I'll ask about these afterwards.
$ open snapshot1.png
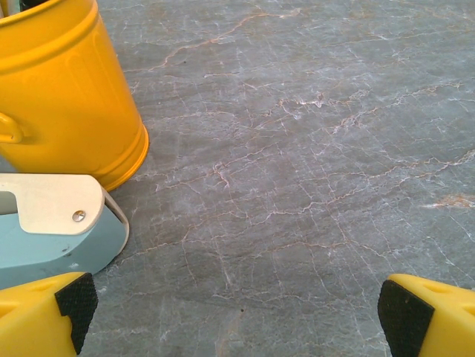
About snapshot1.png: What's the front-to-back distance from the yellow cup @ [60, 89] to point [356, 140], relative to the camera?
8.1 centimeters

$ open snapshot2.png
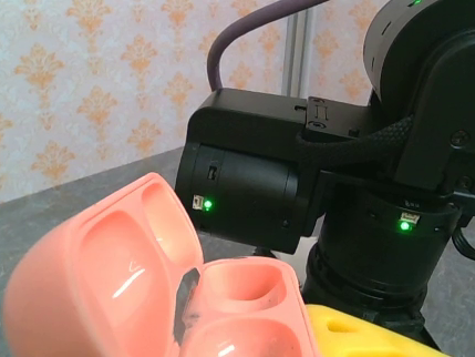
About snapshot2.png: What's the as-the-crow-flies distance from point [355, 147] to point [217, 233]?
7.3 centimeters

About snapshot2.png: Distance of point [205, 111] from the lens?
18.1 centimeters

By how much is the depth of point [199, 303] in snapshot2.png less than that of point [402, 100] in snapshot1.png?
16.7 centimeters

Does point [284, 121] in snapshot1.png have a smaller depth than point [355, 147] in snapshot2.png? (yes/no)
No

